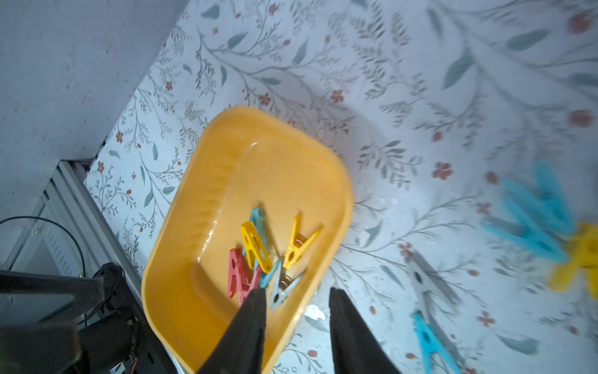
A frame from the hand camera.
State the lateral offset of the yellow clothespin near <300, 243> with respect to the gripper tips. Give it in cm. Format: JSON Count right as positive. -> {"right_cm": 0.3}
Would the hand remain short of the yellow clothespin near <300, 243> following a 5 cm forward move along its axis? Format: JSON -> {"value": true}
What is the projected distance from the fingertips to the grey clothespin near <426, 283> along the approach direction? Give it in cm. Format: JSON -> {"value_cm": 8.0}
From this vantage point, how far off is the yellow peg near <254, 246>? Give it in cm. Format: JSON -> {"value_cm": 23.1}
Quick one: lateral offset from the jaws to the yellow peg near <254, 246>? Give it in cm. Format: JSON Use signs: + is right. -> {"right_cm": -4.8}
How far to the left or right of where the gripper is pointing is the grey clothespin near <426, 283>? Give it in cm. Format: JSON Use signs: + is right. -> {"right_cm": 12.6}
